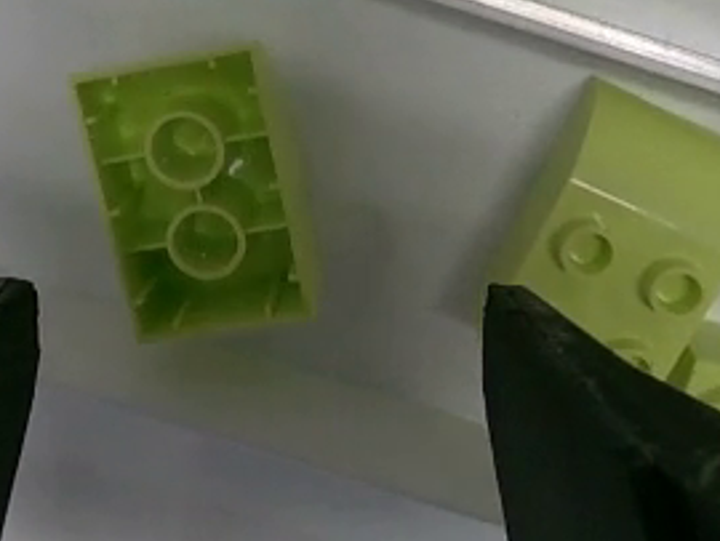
lime green brick position in the image ... <193, 193>
curved green brick pixel ... <633, 219>
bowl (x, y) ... Not in this picture
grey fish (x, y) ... Can't see any grey fish
